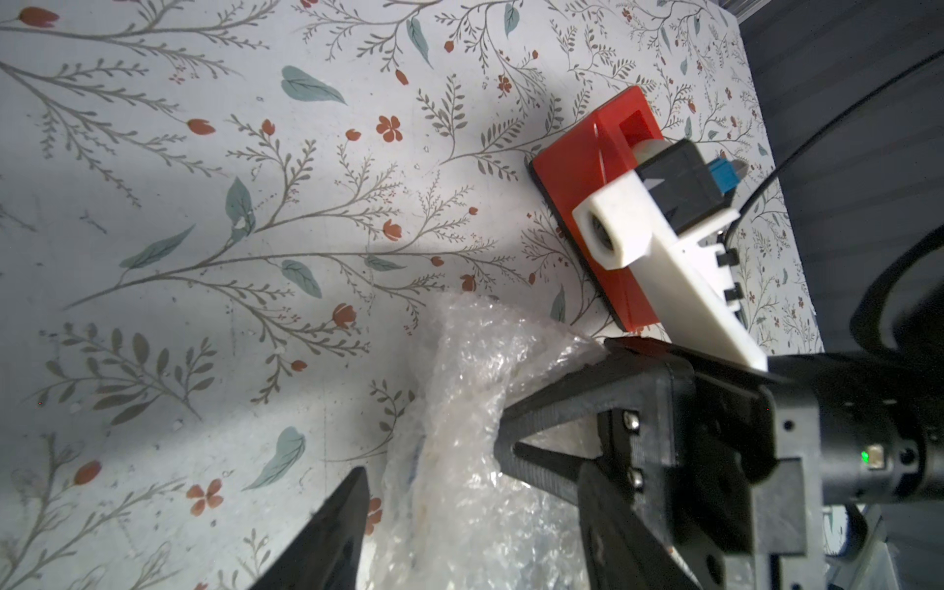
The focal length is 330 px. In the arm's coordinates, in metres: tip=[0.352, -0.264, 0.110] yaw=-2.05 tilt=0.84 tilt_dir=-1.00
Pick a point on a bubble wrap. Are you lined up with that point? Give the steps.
Bubble wrap: pixel (473, 529)
Spot straight below the gripper: (386, 435)
Gap right in the picture ≈ 0.021 m
Gap up in the picture ≈ -0.027 m
Picture right, in the arm's axes = (cos(yaw), sin(yaw)) = (cos(-2.05), sin(-2.05)) = (-0.461, -0.887)
Picture up, in the arm's axes = (-sin(yaw), cos(yaw)) = (0.887, -0.461)
Move = gap right × picture right + gap up × picture up = 0.021 × (-0.461, -0.887) + (-0.027) × (0.887, -0.461) = (-0.034, -0.006) m
New position = tip + move = (0.352, -0.264) + (-0.034, -0.006) = (0.318, -0.270) m
Distance to move = √((-0.034)² + (-0.006)²) = 0.035 m
Lined up (within 0.02 m)? 0.035 ≥ 0.02, so no
